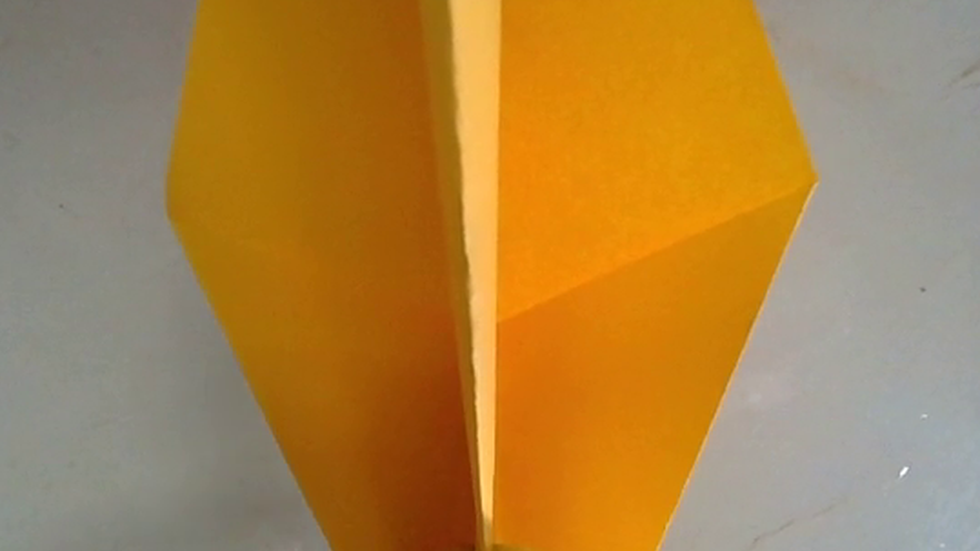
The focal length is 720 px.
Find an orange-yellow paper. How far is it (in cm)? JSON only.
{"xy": [539, 62], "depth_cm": 7.8}
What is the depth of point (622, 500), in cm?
9.7
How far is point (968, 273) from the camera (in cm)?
12.9
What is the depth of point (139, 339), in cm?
10.6
